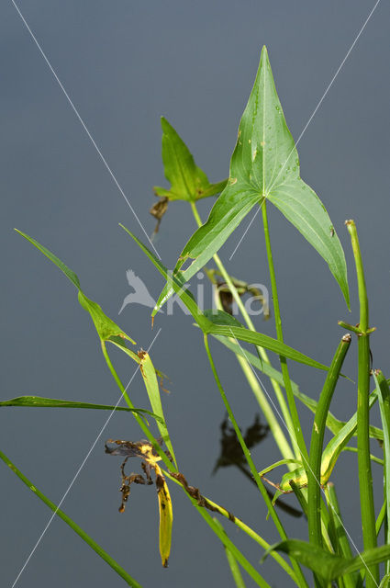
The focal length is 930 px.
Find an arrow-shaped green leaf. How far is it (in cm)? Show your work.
Position in the image: (263, 181)
Endpoints: (153, 313), (265, 49)
Size in pixels = √((265 - 153)² + (313 - 49)²) = 287 px
Actual size ≈ 20.8 cm
Depth = focal length × actual size / size in pixels = 930 × 20.8 / 287 = 67.4 cm
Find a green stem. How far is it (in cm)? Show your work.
Position in the image: (365, 411)
Endpoints: (351, 220), (371, 587)
Size in pixels = √((371 - 351)² + (587 - 220)²) = 368 px
Actual size ≈ 22.8 cm
Depth = focal length × actual size / size in pixels = 930 × 22.8 / 368 = 57.6 cm
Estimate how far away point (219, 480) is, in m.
0.87
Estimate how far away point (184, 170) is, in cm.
99.0
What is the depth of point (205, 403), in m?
0.94
